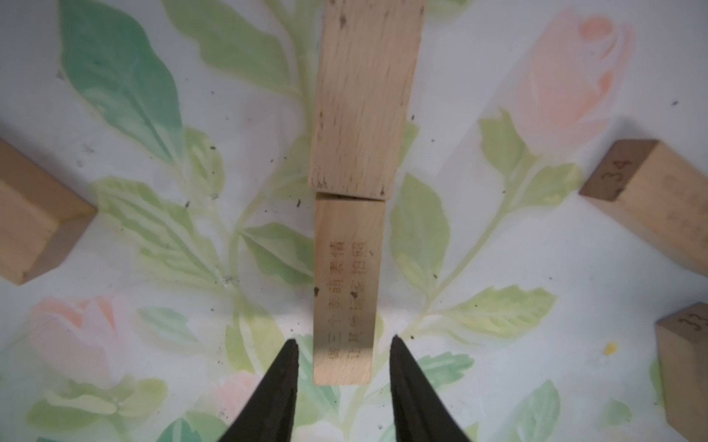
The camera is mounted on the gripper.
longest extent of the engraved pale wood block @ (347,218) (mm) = 75
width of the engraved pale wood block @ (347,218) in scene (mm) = 24
